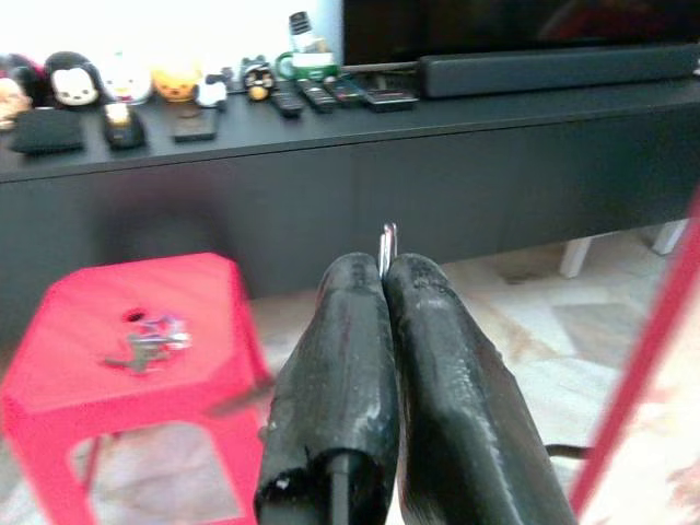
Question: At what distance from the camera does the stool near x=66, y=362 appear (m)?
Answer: around 0.519 m

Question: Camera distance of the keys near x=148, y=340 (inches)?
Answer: around 20.6 in

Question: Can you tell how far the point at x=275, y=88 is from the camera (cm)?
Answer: around 100.2 cm

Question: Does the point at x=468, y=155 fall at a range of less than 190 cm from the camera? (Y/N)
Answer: Y

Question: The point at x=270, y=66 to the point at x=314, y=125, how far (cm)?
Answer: around 33.4 cm

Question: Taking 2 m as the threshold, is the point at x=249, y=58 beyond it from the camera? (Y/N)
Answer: N

